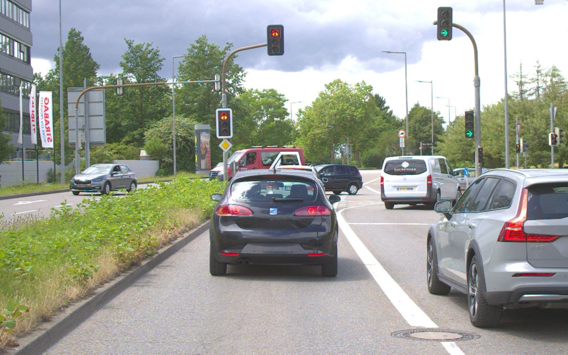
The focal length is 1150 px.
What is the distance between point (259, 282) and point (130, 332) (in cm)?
454

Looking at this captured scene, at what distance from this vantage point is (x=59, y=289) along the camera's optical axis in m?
10.5

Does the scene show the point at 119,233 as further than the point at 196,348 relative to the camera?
Yes

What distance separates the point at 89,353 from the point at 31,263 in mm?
2581

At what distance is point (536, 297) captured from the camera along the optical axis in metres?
9.42

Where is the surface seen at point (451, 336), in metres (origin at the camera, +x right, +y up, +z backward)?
(1.50, -1.41, -10.30)

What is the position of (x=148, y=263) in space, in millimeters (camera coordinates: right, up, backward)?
(-1853, -1161, -15674)

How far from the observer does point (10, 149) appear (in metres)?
72.7

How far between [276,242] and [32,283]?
13.7 feet

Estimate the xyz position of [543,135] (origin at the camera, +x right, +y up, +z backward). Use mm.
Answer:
(16036, 2607, -71151)

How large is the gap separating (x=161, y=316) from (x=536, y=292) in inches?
155

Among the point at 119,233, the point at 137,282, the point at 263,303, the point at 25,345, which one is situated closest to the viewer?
the point at 25,345

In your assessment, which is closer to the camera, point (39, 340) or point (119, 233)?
point (39, 340)

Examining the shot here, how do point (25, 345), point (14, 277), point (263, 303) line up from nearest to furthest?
point (25, 345), point (14, 277), point (263, 303)

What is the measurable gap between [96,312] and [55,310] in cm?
126

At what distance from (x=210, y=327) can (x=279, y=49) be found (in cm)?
3346

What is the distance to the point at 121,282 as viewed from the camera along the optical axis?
1329 centimetres

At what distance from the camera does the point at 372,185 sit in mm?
57195

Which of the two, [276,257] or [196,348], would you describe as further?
[276,257]

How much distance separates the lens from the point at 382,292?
14.0 meters

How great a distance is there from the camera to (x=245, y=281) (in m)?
15.1

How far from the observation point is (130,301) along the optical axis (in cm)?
1258

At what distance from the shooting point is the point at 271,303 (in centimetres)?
1258
